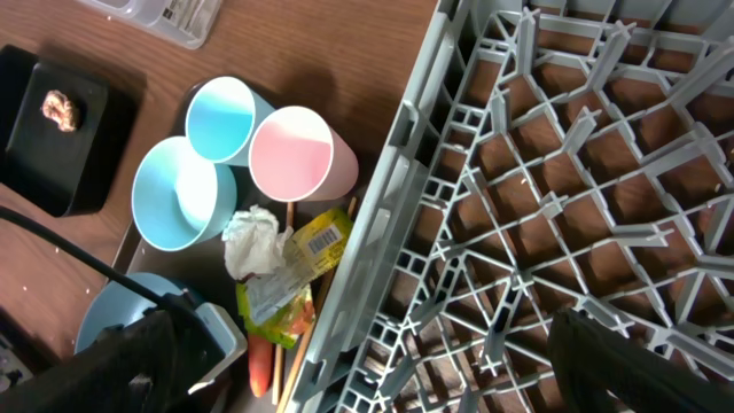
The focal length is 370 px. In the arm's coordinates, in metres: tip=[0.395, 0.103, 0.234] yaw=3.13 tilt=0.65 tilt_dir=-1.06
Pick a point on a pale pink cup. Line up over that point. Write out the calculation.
Pale pink cup: at (304, 168)
Spot straight below the gripper: (463, 279)
Gap right in the picture ≈ -0.134 m
Gap up in the picture ≈ 0.096 m
Picture right, in the arm's axes = (cos(yaw), sin(yaw)) = (cos(3.13), sin(3.13)) = (-1.000, 0.012)
Picture up, in the arm's axes = (-sin(yaw), cos(yaw)) = (-0.012, -1.000)
Move = gap right · picture right + gap up · picture up = -0.134 · (-1.000, 0.012) + 0.096 · (-0.012, -1.000) = (0.133, -0.098) m
Target = tip + move = (0.395, 0.103) + (0.133, -0.098) = (0.528, 0.005) m
Distance to move = √(0.133² + (-0.098)²) = 0.165 m
Lined up before moving (within 0.02 m)? 0.165 ≥ 0.02, so no
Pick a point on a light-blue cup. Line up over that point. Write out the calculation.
Light-blue cup: at (185, 187)
Spot straight below the gripper: (463, 279)
Gap right in the picture ≈ -0.315 m
Gap up in the picture ≈ 0.094 m
Picture right, in the arm's axes = (cos(yaw), sin(yaw)) = (cos(3.13), sin(3.13)) = (-1.000, 0.012)
Picture up, in the arm's axes = (-sin(yaw), cos(yaw)) = (-0.012, -1.000)
Move = gap right · picture right + gap up · picture up = -0.315 · (-1.000, 0.012) + 0.094 · (-0.012, -1.000) = (0.314, -0.098) m
Target = tip + move = (0.395, 0.103) + (0.314, -0.098) = (0.709, 0.005) m
Distance to move = √(0.314² + (-0.098)²) = 0.329 m
Lined up before moving (within 0.02 m)? 0.329 ≥ 0.02, so no
